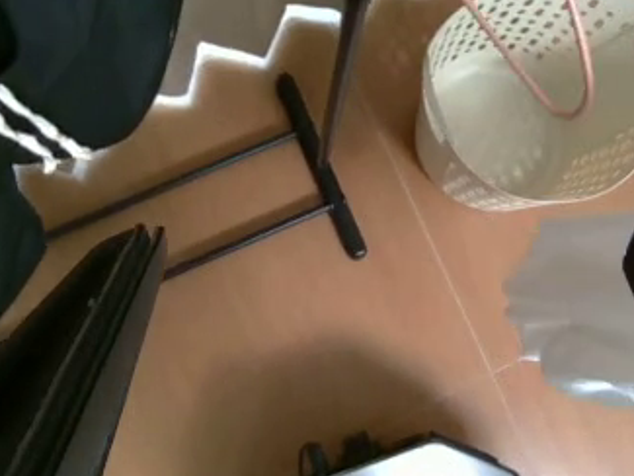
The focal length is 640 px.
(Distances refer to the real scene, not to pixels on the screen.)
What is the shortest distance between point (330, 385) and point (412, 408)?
0.543 ft

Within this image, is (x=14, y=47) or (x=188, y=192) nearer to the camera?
(x=14, y=47)

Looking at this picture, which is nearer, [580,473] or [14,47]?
[14,47]

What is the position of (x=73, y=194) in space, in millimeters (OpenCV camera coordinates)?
(-447, -80, 1210)

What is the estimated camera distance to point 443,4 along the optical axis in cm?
131.1

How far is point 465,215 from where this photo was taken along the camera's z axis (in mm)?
1259

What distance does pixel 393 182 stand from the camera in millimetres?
1261

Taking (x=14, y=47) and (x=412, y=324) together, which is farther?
(x=412, y=324)

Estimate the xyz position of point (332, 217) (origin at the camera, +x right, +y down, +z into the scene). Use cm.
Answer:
(3.5, -3.9, 123.6)

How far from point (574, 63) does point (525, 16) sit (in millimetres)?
150

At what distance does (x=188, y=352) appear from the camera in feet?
3.98

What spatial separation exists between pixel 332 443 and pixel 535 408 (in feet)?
1.33

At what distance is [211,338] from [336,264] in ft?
0.91

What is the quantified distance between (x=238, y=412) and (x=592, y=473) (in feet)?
2.32

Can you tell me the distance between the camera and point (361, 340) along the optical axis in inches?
48.25

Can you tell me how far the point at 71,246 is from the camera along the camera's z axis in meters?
1.20

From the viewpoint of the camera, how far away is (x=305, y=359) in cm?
121.9

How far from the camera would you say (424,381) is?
1219 mm

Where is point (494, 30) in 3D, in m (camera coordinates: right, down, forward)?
(0.326, -0.378, 1.160)

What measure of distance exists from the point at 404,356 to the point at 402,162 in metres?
0.38

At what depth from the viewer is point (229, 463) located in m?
1.20
